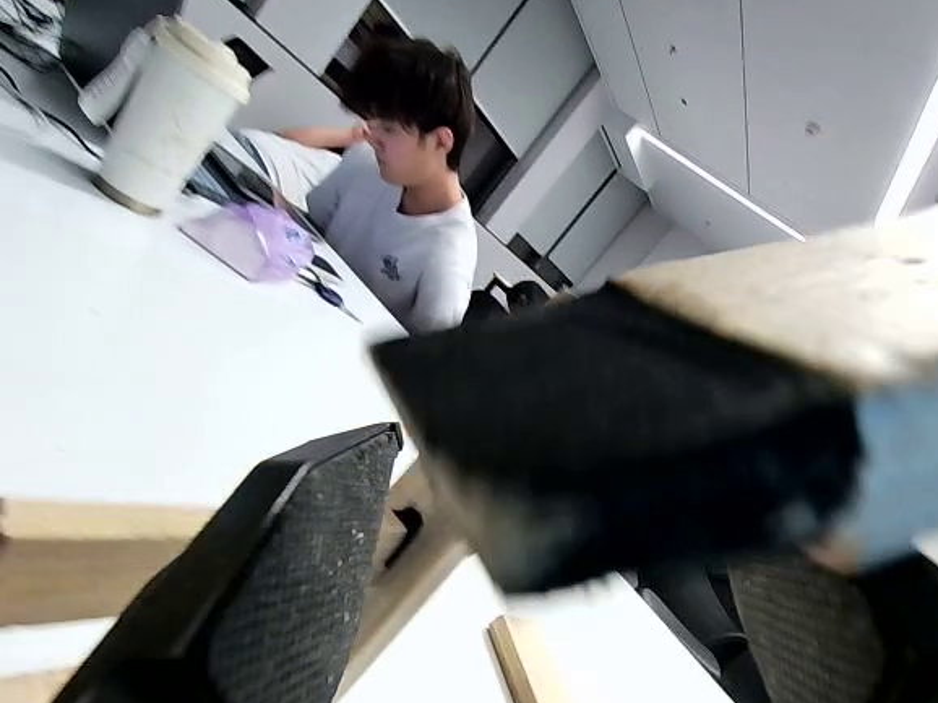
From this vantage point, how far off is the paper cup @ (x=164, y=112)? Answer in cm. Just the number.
46.5
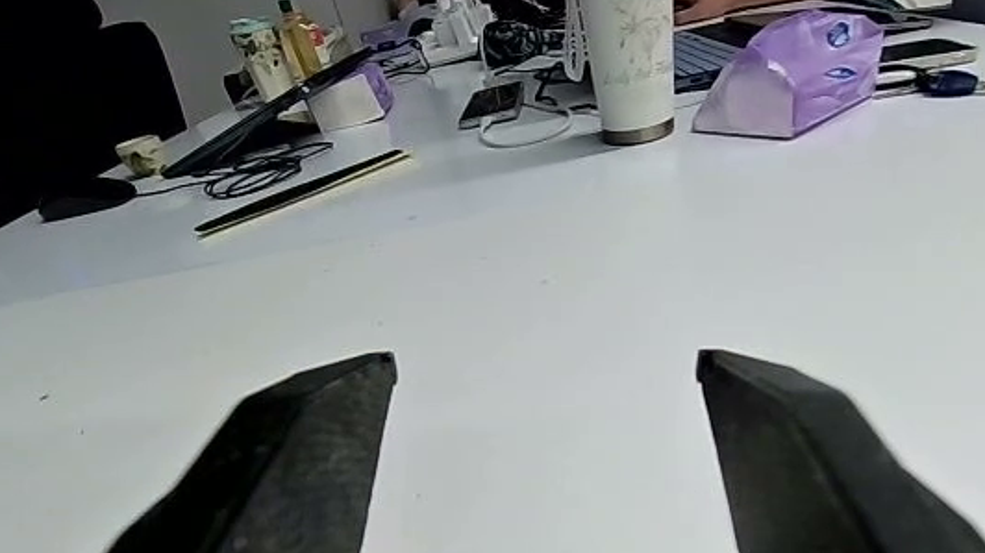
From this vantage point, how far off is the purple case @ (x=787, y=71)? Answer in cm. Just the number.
40.5
